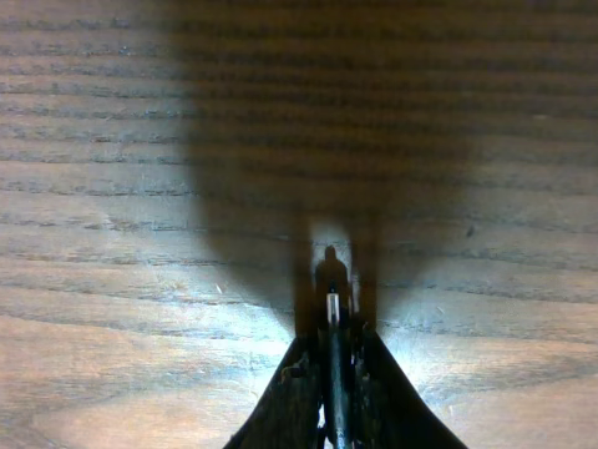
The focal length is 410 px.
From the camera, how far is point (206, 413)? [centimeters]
Approximately 11.3 centimeters.

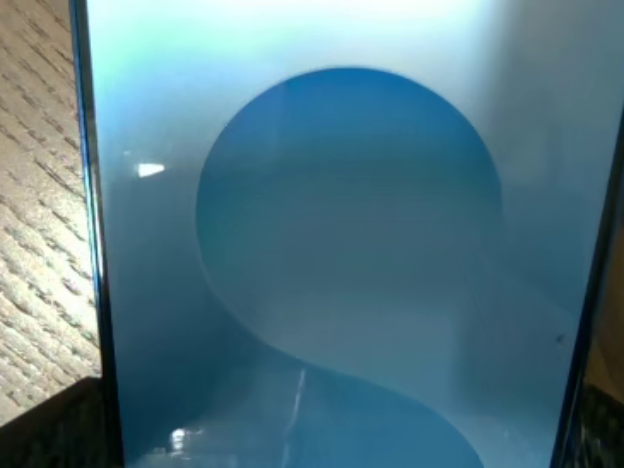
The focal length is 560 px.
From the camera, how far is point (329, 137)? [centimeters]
Approximately 7.7 centimeters.

